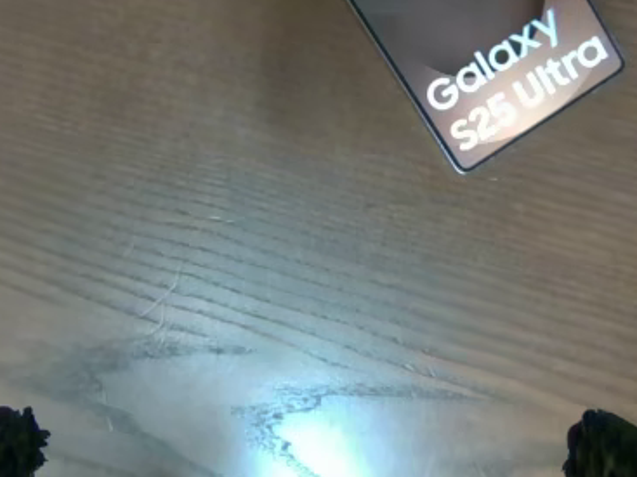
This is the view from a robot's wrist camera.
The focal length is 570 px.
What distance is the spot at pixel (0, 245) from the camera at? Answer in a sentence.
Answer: Looking through the camera, the spot at pixel (0, 245) is about 0.245 m away.
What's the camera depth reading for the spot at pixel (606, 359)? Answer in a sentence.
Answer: The range from the camera to the spot at pixel (606, 359) is 0.255 m.
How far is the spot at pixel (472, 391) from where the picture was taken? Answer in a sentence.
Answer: The z-distance from the camera to the spot at pixel (472, 391) is 0.258 m.
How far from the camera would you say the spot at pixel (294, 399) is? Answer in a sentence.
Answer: The spot at pixel (294, 399) lies at roughly 0.259 m from the camera.
